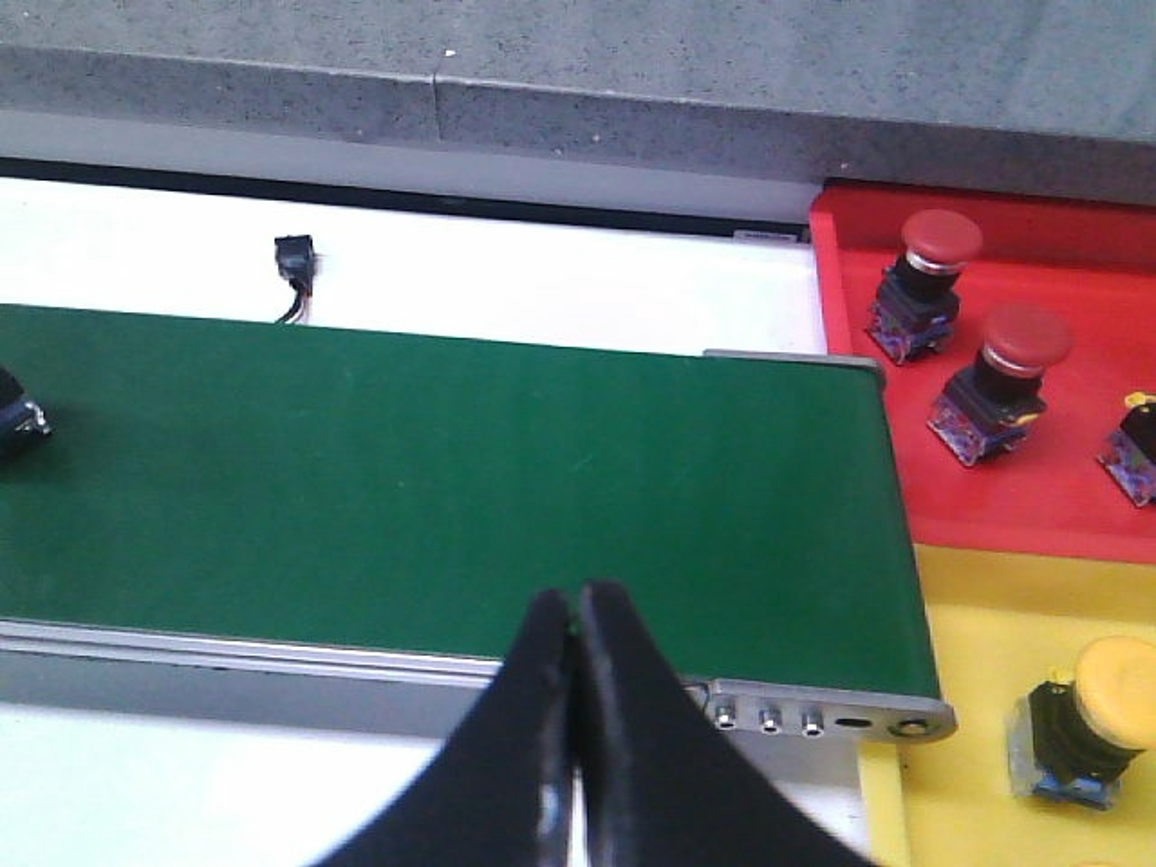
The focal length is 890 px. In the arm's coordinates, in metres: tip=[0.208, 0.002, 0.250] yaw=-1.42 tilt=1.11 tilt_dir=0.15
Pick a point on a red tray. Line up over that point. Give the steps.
Red tray: at (1048, 490)
Where the gripper would land: below the picture
Offset right in the picture ≈ 0.220 m
Offset up in the picture ≈ 0.208 m
Picture right, in the arm's axes = (cos(yaw), sin(yaw)) = (cos(-1.42), sin(-1.42)) = (0.150, -0.989)
Picture up, in the arm's axes = (-sin(yaw), cos(yaw)) = (0.989, 0.150)
Move = offset right × picture right + offset up × picture up = 0.220 × (0.150, -0.989) + 0.208 × (0.989, 0.150) = (0.239, -0.186) m
New position = tip + move = (0.208, 0.002) + (0.239, -0.186) = (0.447, -0.184) m
Length of the move = √(0.239² + (-0.186)²) = 0.303 m
Lined up before moving (within 0.02 m)? 0.303 ≥ 0.02, so no
